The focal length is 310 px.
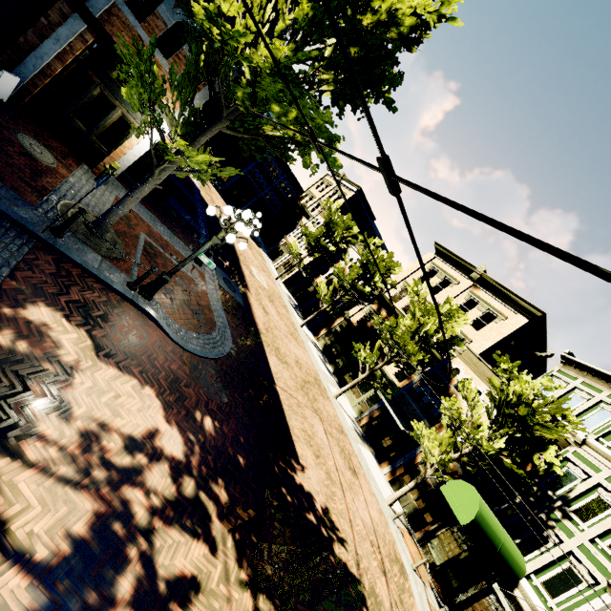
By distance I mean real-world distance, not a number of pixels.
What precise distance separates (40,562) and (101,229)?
23.7 ft

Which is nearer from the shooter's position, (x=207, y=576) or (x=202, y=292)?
(x=207, y=576)

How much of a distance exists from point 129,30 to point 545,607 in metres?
24.6

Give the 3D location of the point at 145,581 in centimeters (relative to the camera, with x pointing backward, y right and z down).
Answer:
(-420, -220, 380)

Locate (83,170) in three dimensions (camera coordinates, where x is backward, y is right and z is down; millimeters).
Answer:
(-9953, -7232, -4401)

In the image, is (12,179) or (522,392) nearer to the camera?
(12,179)

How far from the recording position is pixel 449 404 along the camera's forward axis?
1641 centimetres

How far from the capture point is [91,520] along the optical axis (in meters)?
4.09

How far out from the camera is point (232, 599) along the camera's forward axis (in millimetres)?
5180

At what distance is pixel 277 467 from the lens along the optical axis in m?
9.19

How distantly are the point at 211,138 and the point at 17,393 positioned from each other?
144 ft

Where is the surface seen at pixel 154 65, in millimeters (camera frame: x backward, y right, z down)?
(-6539, -3239, -5139)

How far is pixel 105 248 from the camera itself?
322 inches

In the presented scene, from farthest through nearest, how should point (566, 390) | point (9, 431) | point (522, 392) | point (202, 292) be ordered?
point (566, 390) > point (522, 392) > point (202, 292) > point (9, 431)

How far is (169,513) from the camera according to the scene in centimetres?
516

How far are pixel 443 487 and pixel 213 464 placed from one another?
11821 mm

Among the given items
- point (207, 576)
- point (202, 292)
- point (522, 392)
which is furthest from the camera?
point (522, 392)

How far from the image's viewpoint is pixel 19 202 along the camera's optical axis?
6.48 meters

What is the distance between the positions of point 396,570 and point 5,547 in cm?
1376

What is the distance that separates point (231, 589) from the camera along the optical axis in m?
5.28

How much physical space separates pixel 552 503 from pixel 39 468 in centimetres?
1965

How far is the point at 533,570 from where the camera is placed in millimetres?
12852

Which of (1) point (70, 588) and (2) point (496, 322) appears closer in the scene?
(1) point (70, 588)
